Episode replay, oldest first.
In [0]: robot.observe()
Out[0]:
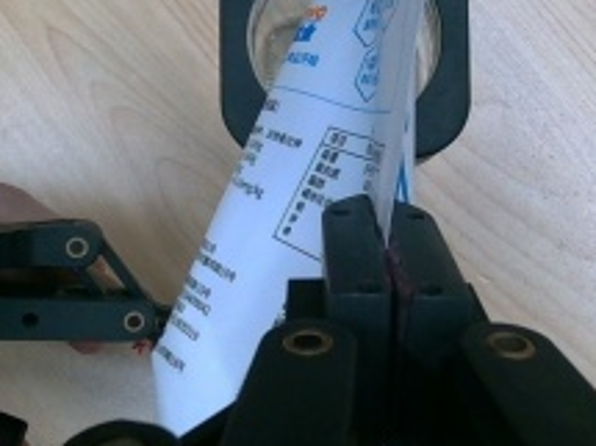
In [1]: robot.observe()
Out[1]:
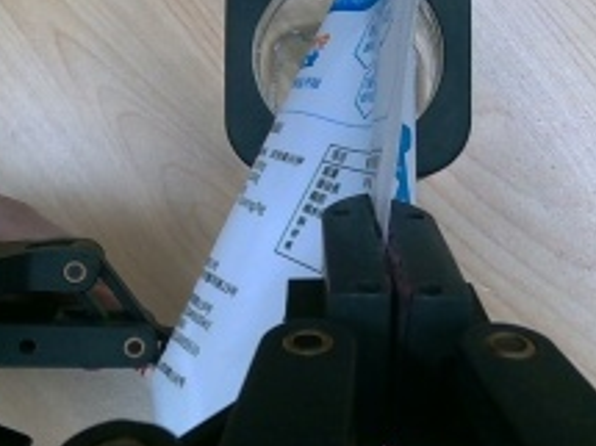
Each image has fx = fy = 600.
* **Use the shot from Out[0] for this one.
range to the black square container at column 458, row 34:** 17 cm
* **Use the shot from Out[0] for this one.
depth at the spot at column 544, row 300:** 25 cm
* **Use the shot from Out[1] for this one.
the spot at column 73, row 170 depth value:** 27 cm
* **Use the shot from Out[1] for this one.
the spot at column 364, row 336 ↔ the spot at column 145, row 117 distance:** 21 cm
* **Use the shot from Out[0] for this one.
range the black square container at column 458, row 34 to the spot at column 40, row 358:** 21 cm
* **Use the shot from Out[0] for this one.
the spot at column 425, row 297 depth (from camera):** 8 cm
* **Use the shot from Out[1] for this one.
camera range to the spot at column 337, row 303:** 8 cm
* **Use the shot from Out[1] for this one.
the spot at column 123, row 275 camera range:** 27 cm
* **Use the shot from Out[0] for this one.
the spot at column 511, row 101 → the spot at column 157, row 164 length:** 15 cm
